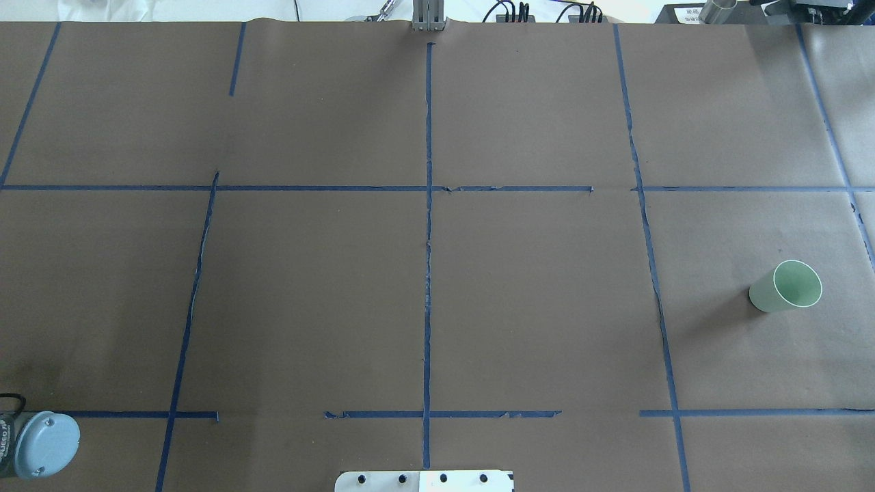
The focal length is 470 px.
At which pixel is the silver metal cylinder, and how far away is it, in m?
(713, 11), 1.077 m
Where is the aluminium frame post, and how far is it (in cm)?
(428, 15), 99.0 cm
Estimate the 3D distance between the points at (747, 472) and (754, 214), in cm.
45.2
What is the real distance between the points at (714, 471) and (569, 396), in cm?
24.1
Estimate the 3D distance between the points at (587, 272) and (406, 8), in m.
0.804
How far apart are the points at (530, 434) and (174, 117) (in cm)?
89.2
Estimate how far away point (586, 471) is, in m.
0.730
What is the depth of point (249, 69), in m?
0.984
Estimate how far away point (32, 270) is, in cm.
82.8
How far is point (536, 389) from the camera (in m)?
0.771
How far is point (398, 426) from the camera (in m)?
0.753
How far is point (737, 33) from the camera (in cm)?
103.1
